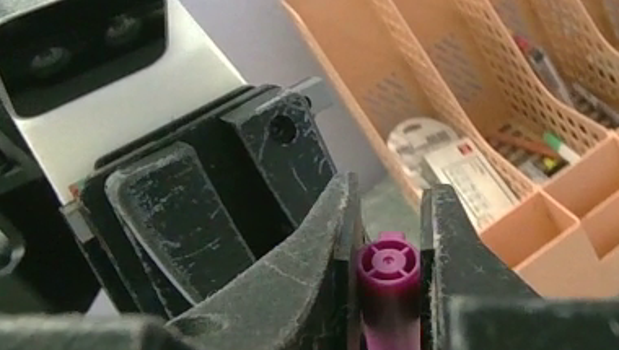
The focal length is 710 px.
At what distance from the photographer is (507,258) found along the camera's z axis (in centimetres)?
58.5

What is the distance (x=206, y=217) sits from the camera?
185 mm

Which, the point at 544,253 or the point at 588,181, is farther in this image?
the point at 588,181

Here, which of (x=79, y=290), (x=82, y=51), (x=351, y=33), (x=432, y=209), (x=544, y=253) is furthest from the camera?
(x=351, y=33)

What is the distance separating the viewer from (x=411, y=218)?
0.798 metres

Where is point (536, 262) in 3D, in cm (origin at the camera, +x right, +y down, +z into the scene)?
(17.1, 6.7, 51.9)

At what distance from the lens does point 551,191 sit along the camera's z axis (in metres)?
0.570

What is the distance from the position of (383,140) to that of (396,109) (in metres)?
0.038

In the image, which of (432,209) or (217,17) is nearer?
(432,209)

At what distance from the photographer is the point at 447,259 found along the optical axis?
0.320 feet

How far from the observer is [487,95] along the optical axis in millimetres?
794

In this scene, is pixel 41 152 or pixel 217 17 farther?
pixel 217 17

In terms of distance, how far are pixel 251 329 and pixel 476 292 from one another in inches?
1.08

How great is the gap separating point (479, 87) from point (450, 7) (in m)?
0.102

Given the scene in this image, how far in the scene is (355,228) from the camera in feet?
0.392

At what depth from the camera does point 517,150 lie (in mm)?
761

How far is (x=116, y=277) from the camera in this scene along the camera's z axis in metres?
0.204

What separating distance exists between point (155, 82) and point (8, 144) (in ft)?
0.278

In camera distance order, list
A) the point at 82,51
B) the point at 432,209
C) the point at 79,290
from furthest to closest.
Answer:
the point at 79,290
the point at 82,51
the point at 432,209

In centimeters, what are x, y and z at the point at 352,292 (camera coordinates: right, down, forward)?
(0.7, 1.8, 11.0)

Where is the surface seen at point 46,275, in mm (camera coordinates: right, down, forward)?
(-97, 37, 291)

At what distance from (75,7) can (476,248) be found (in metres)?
0.110

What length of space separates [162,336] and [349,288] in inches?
2.54
